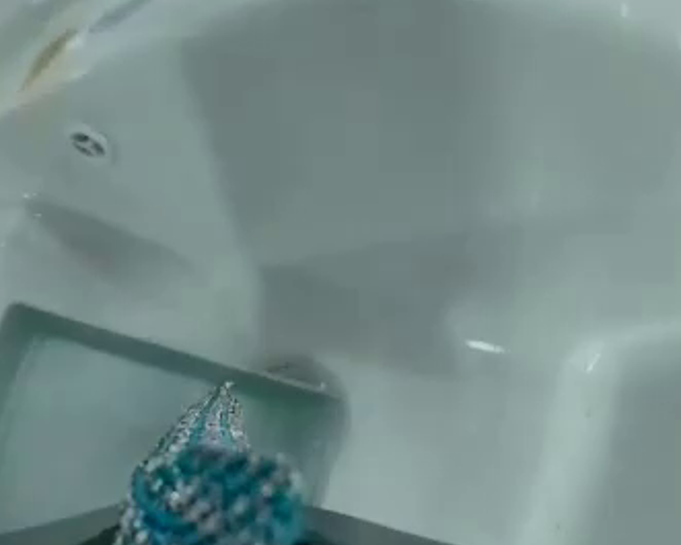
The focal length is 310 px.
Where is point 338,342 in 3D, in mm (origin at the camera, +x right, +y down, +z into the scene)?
(0, 38, 173)

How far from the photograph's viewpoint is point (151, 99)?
0.091 m

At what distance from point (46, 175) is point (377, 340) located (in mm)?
210

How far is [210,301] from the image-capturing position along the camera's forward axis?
18.5cm

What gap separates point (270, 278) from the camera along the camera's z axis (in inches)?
6.81

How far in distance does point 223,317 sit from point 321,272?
0.072m

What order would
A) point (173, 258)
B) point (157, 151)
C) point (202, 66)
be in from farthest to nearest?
point (173, 258)
point (157, 151)
point (202, 66)

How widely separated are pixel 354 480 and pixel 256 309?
0.112 metres

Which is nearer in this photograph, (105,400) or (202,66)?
(202,66)

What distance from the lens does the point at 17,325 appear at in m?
0.116

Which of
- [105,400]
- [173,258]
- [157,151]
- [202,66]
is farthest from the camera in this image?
[173,258]

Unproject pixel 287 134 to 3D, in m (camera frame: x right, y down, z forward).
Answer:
(-0.015, -0.045, 0.101)

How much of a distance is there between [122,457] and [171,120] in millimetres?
174

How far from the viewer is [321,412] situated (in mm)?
164

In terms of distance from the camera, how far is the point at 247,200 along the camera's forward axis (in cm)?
13.1

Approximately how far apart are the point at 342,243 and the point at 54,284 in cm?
19.1

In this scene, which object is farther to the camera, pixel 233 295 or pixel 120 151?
pixel 233 295

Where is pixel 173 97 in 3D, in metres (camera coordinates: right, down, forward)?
(-0.049, -0.061, 0.091)

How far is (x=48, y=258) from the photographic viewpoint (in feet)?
0.500

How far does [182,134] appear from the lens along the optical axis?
104mm

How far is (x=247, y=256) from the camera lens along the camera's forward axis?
0.164m

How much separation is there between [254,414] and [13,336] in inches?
6.33

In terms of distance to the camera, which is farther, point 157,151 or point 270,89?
point 157,151
